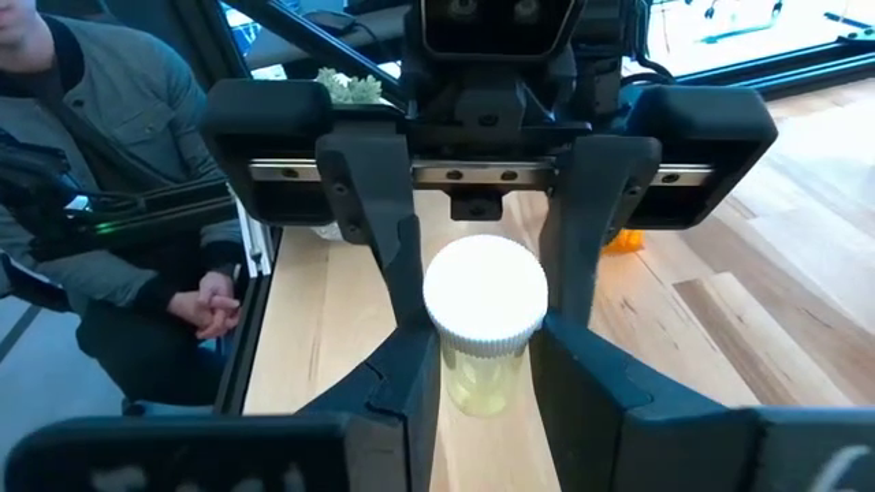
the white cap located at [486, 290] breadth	1.0 inches.
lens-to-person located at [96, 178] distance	31.2 inches.
